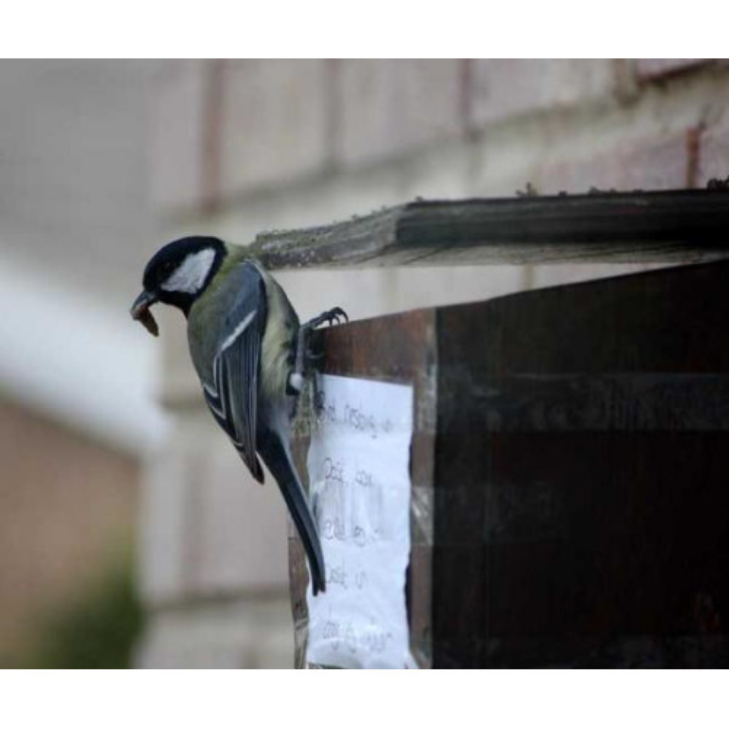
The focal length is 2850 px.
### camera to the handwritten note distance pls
35.7 inches.

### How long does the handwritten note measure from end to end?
3.6 inches.

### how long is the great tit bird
5.5 inches.

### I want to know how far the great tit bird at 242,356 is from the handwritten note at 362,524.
6.2 inches.

